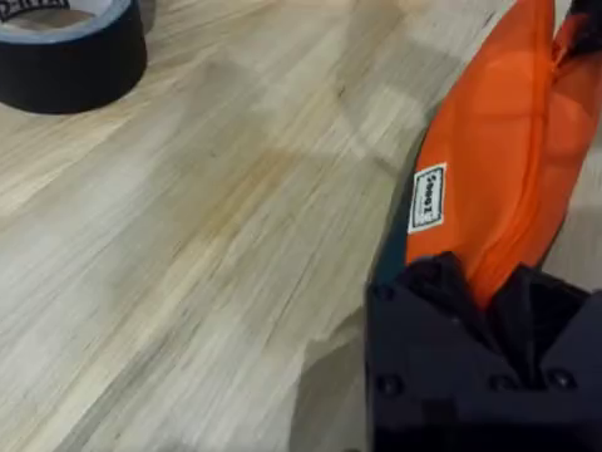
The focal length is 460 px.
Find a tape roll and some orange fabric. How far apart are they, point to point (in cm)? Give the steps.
Tape roll: pixel (62, 69), depth ~ 22.7 cm
Orange fabric: pixel (516, 121), depth ~ 21.5 cm
Difference in the image plane ~ 22.4 cm
Depth difference = 22.7 - 21.5 = 1.2 cm
Total distance = sqrt(difference in the image plane**2 + depth difference**2) = sqrt(22.4**2 + 1.2**2) = 22.4 cm
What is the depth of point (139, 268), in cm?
22.2
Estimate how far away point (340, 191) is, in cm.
27.3
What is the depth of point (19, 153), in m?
0.23
